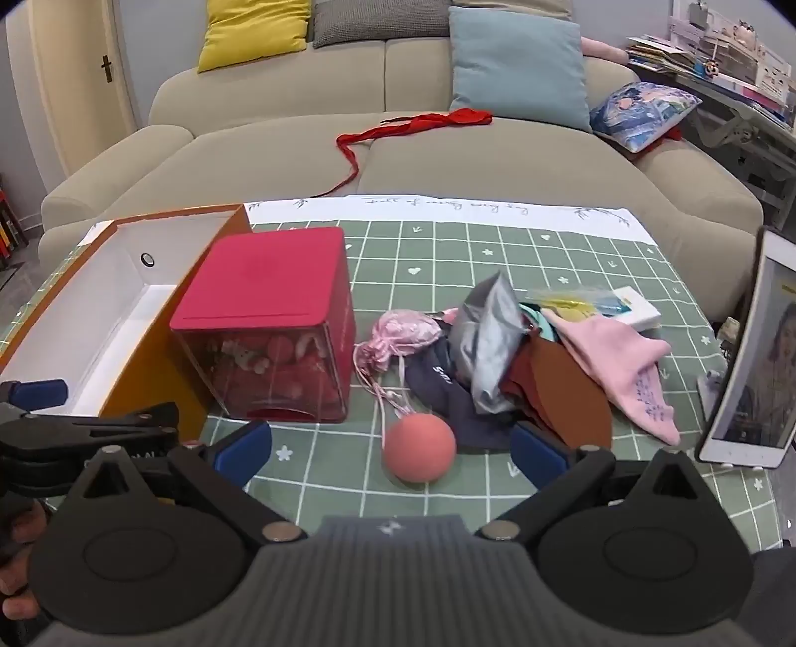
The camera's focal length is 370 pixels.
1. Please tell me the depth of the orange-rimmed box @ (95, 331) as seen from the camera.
35.2 cm
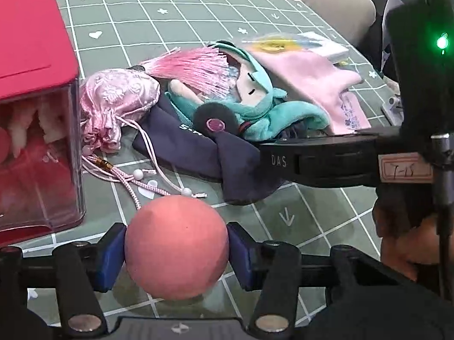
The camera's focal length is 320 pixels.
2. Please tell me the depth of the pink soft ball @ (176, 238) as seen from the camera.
11.5 cm
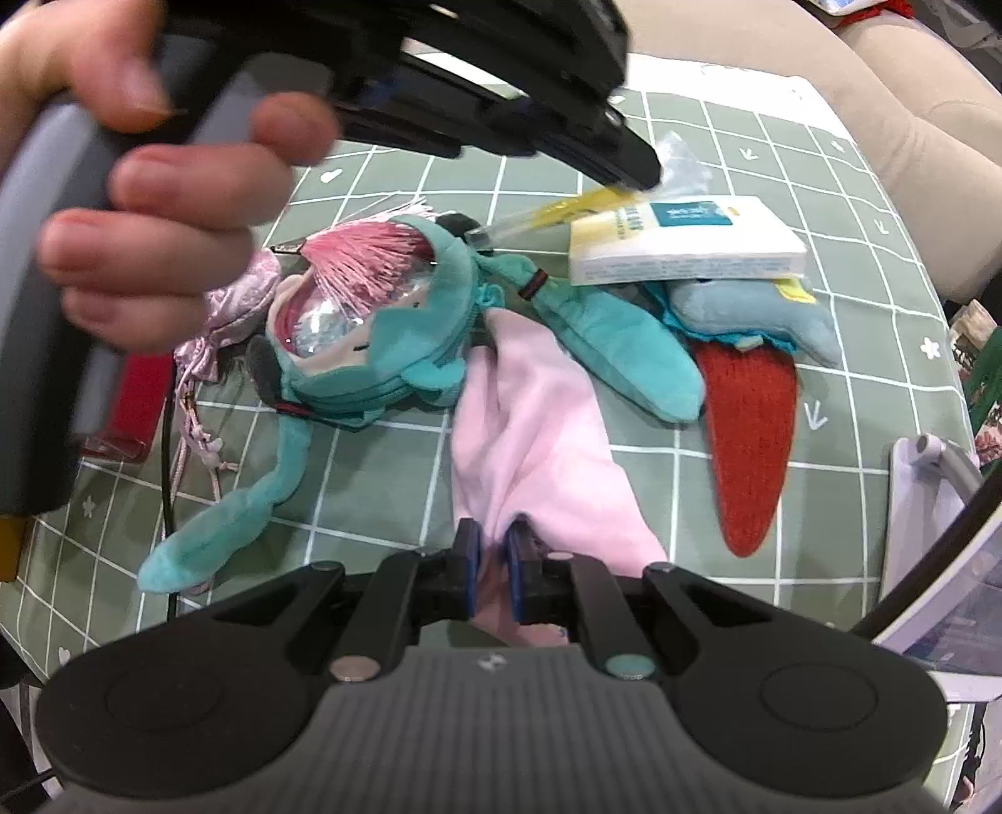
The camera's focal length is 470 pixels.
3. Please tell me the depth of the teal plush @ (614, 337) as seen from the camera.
17.6 cm
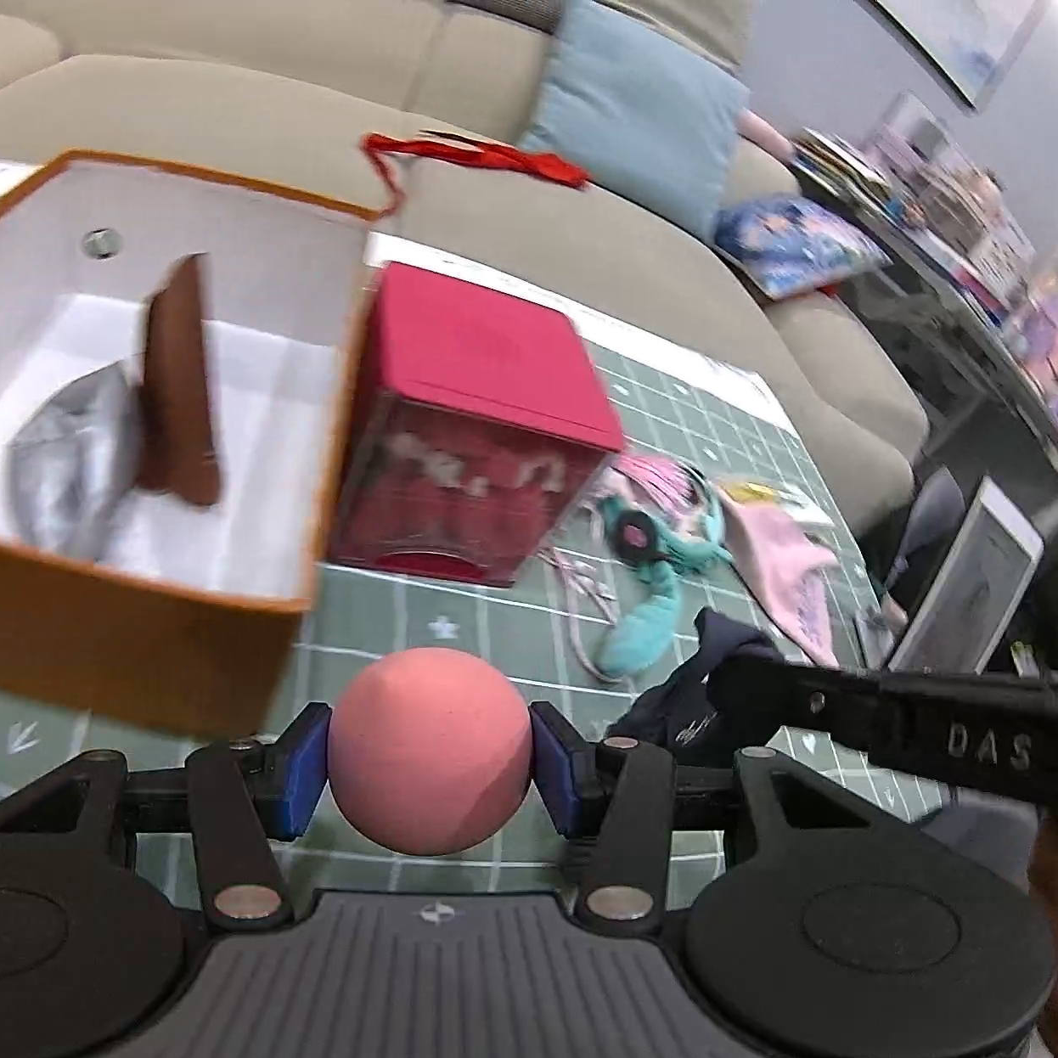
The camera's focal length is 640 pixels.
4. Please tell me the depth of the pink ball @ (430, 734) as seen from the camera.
11.6 cm
